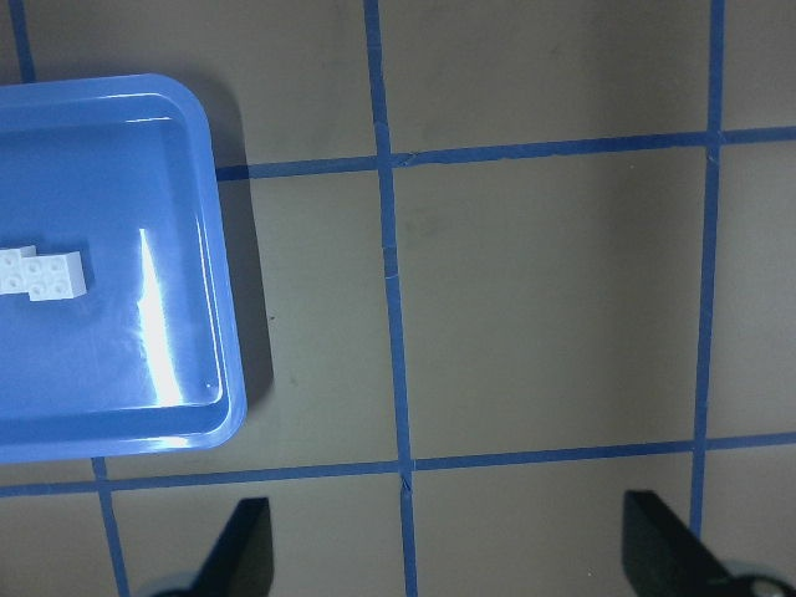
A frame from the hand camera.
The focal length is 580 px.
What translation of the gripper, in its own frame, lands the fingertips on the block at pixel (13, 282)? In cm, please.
Travel 29 centimeters to the left, 4 centimeters up and 26 centimeters forward.
